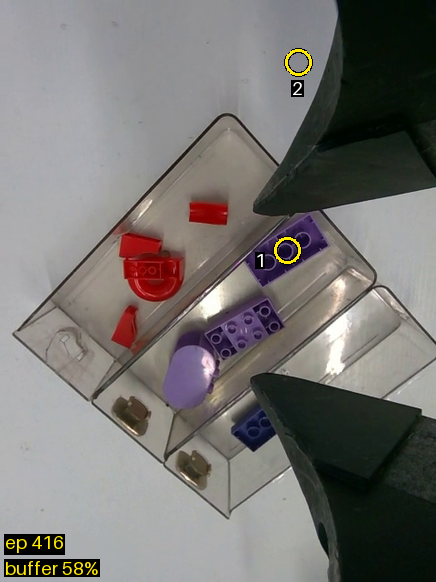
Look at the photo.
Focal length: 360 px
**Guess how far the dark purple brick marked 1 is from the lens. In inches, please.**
11.3 inches

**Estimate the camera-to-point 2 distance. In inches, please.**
10.6 inches

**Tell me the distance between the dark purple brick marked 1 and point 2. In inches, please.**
5.6 inches

